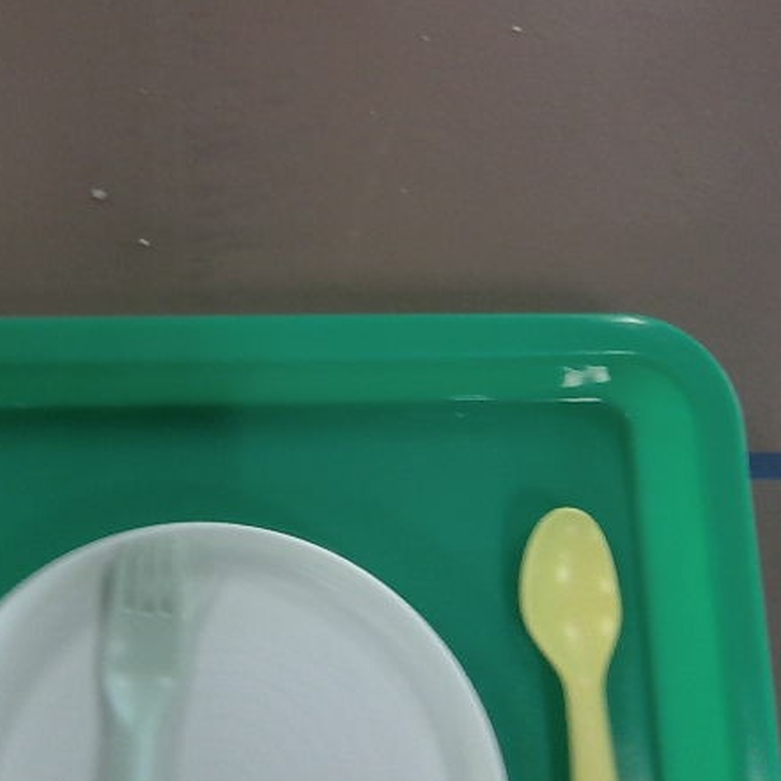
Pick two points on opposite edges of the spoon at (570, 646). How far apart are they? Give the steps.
Physical size ~ 8.2 cm
Opposite edges: (570, 509), (570, 753)
Apparent size = 753 - 509 = 244 px
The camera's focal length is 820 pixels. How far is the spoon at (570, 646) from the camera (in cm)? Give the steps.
Distance = focal length * physical size / apparent size = 820 * 8.2 / 244 = 27.6 cm
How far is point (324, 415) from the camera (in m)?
0.29
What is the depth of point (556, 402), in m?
0.29
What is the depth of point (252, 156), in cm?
31.0
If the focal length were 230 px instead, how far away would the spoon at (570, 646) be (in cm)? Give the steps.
Distance = focal length * physical size / apparent size = 230 * 8.2 / 244 = 7.7 cm
